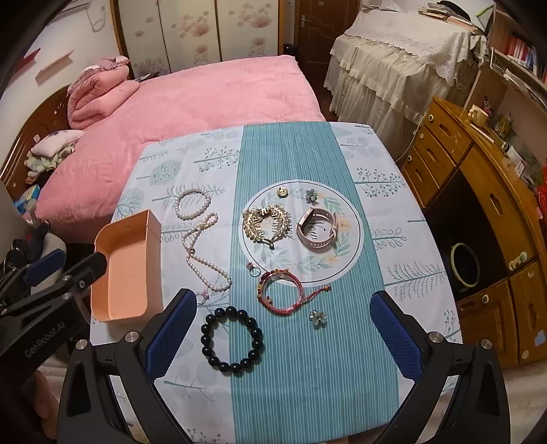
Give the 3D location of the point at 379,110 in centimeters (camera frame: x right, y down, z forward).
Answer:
(60.0, -77.6, 103.3)

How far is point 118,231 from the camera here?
30.2 cm

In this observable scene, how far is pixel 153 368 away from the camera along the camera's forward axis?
5.5 centimetres

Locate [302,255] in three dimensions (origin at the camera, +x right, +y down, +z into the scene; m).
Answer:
(0.030, 0.031, 0.314)

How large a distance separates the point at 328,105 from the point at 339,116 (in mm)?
425

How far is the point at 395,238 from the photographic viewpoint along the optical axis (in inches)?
12.97

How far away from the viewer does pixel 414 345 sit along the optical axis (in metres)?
0.061

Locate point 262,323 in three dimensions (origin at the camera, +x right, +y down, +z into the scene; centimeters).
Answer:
(-2.7, 11.9, 26.3)

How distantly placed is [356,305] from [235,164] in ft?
1.157

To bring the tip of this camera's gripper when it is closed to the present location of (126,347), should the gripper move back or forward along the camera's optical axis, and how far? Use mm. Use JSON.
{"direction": "back", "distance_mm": 74}

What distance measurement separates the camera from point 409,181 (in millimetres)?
1021

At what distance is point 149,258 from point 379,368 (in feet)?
1.211

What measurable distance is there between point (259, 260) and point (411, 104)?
3.818 ft

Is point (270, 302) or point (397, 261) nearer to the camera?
point (270, 302)

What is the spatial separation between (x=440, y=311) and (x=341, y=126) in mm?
503

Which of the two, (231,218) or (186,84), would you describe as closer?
(231,218)

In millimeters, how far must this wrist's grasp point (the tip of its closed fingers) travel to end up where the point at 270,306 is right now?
151

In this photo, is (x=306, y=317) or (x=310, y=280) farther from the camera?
(x=310, y=280)

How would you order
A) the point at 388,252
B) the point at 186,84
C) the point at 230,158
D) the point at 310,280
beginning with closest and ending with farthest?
the point at 310,280 < the point at 388,252 < the point at 230,158 < the point at 186,84

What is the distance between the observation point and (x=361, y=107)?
122.3cm

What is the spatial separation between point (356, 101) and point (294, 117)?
888 mm

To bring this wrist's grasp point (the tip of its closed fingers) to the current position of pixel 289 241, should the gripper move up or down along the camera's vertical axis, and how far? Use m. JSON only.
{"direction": "up", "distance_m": 0.027}

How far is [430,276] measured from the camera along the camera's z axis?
0.292 metres

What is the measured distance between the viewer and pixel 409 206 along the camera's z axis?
1.205ft

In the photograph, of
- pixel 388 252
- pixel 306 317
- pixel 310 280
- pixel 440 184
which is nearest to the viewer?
pixel 306 317

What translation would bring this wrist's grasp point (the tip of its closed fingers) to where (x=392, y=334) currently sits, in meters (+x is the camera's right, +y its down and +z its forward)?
(0.049, 0.009, -0.051)

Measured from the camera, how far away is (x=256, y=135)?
473 millimetres
